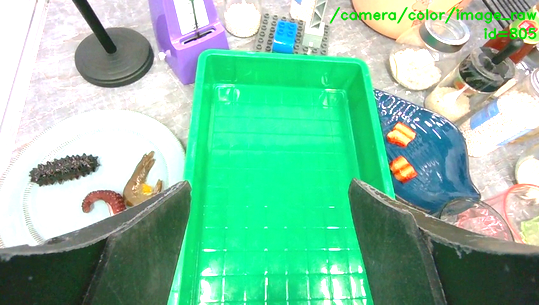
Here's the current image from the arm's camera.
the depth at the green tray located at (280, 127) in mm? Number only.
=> 414
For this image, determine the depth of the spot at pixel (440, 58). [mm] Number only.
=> 403
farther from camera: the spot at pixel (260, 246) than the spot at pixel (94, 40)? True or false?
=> false
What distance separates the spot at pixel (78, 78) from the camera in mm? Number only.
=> 419
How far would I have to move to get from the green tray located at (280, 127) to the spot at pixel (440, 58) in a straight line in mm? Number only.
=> 259
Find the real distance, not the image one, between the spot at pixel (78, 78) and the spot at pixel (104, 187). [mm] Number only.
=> 194
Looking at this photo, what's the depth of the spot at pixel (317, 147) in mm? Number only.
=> 406
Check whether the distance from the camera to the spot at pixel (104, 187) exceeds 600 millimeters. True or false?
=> false
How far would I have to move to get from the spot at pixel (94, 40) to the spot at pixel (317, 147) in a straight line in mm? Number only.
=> 388
